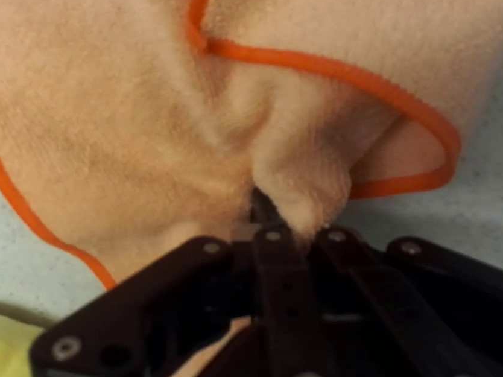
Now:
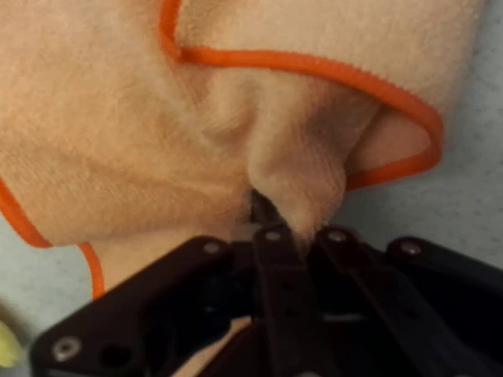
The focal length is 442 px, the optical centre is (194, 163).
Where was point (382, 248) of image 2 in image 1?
on the gripper
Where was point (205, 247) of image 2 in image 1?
on the gripper
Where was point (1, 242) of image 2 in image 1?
hidden
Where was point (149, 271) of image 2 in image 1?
on the gripper
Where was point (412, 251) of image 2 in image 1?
on the gripper
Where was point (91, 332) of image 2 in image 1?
on the gripper
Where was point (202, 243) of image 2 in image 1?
on the gripper
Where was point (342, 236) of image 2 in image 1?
on the gripper
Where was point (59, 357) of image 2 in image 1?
on the gripper
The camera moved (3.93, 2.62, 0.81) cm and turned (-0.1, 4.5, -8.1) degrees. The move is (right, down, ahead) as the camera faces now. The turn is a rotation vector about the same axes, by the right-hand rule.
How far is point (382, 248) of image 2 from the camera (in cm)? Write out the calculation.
In image 1: it moves with the camera, so can't triangulate
Depth ≈ 17.9 cm
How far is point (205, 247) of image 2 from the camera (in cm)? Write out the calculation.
In image 1: it moves with the camera, so can't triangulate
Depth ≈ 11.9 cm
